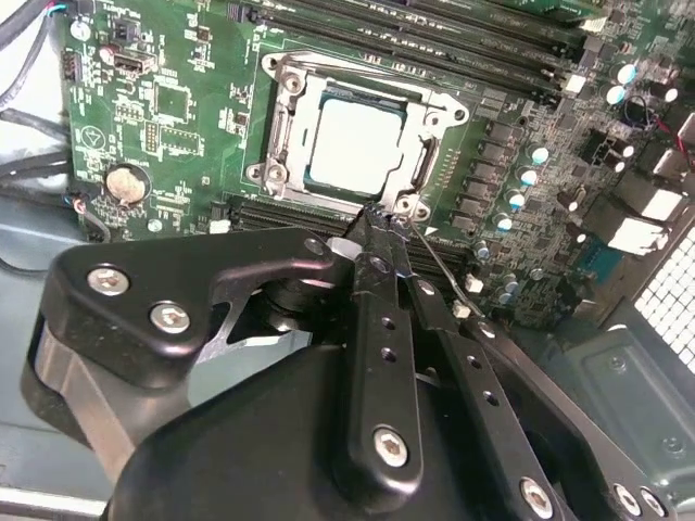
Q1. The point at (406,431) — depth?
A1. The depth is 7 centimetres.

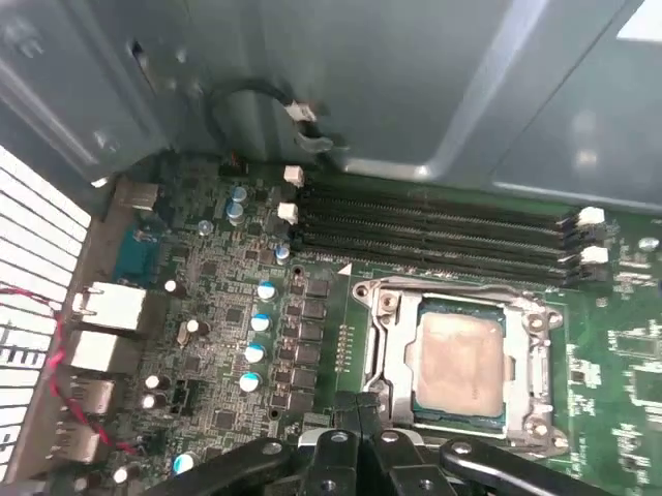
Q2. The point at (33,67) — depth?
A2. The depth is 11 centimetres.

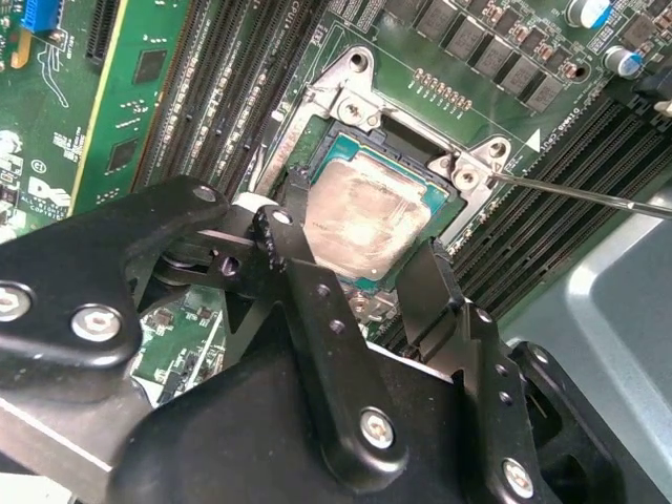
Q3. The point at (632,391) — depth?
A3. The depth is 13 centimetres.

